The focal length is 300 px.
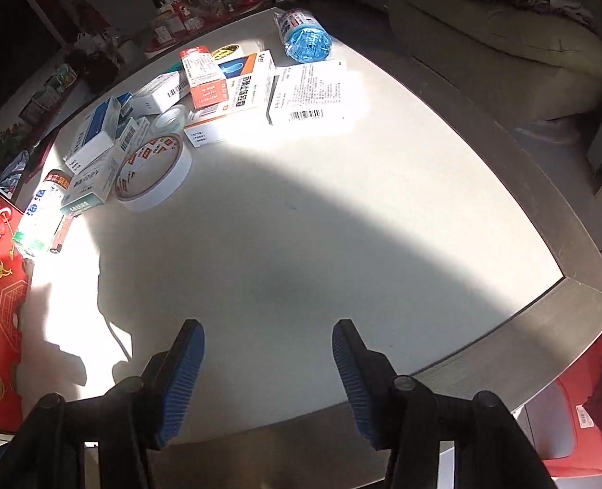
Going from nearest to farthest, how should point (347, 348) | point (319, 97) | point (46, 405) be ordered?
point (46, 405) → point (347, 348) → point (319, 97)

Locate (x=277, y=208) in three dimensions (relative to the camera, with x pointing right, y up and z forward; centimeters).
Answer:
(-1.5, 2.4, 19.9)

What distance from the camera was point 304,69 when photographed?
258mm

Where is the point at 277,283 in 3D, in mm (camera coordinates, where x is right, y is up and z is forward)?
(-14, -22, 172)

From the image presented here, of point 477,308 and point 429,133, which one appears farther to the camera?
point 429,133

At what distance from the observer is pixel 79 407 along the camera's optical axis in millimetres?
59

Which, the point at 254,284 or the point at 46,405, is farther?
the point at 254,284

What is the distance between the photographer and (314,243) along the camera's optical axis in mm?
179

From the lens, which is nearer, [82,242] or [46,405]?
[46,405]

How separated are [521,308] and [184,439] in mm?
199

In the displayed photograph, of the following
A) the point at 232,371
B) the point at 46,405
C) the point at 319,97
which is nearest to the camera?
the point at 46,405

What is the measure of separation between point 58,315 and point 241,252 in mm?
200

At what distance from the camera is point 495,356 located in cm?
11.9

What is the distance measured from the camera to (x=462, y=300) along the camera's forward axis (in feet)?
0.456

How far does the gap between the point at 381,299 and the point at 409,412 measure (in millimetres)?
89

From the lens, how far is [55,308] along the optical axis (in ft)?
0.700

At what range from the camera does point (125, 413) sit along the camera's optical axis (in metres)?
0.058

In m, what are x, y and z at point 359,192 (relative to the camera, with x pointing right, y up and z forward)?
(0.038, 0.033, 0.189)

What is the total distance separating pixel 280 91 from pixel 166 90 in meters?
0.144

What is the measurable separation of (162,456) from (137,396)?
109 millimetres

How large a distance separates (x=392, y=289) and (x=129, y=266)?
193mm

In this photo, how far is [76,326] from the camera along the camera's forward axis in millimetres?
196

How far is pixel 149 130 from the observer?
299 mm
